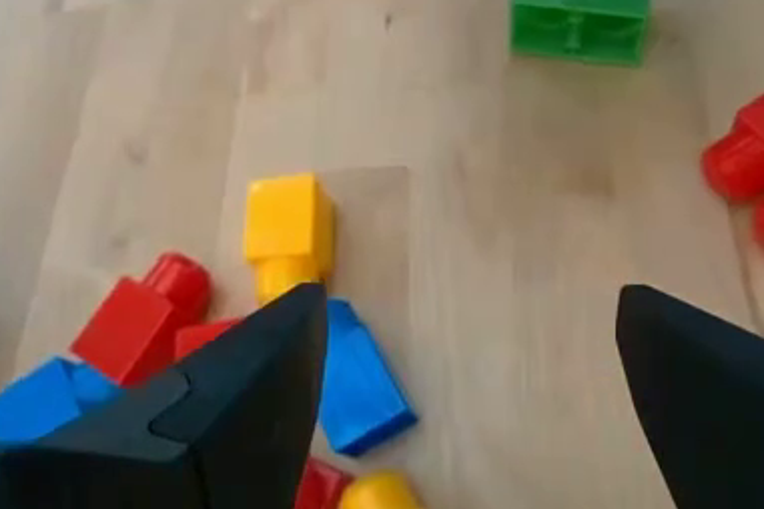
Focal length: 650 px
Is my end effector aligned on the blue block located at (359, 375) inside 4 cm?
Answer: No.
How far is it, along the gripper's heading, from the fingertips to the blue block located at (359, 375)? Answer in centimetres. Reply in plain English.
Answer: Projected onto the approach axis, the distance from the fingertips to the blue block located at (359, 375) comes to 11.1 cm.
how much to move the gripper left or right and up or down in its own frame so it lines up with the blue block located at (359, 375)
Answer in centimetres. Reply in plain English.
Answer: To center the blue block located at (359, 375) on the tool axis, the gripper moves 3.0 cm left and 8.6 cm down.
